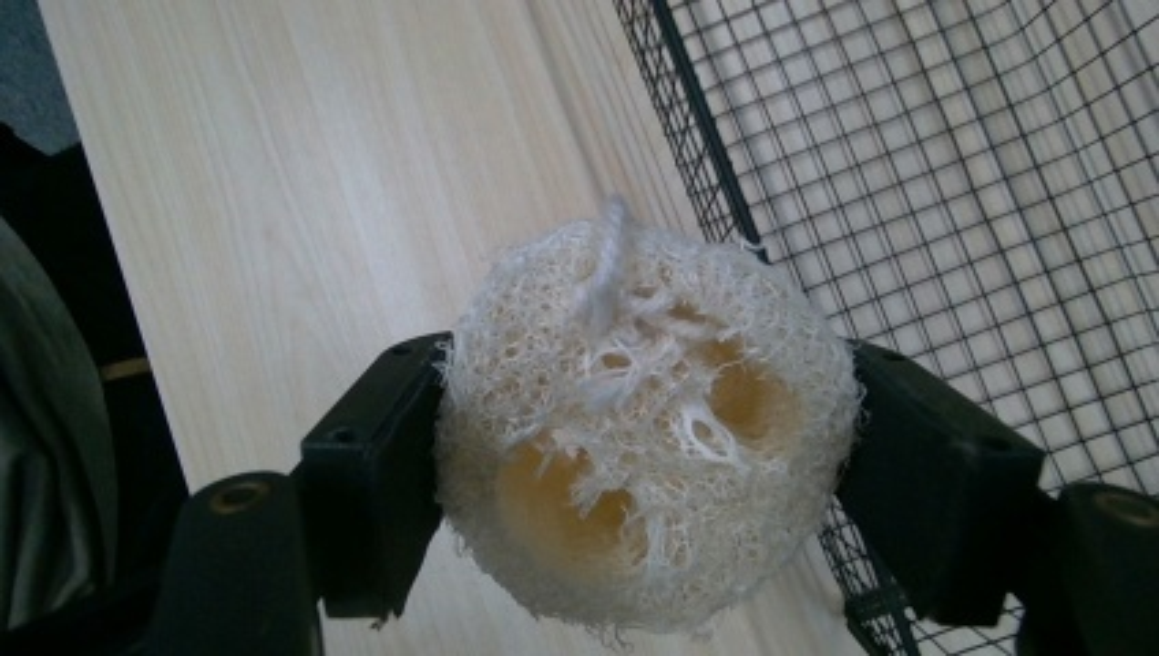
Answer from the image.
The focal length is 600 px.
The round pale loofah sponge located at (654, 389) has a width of 0.05 m.
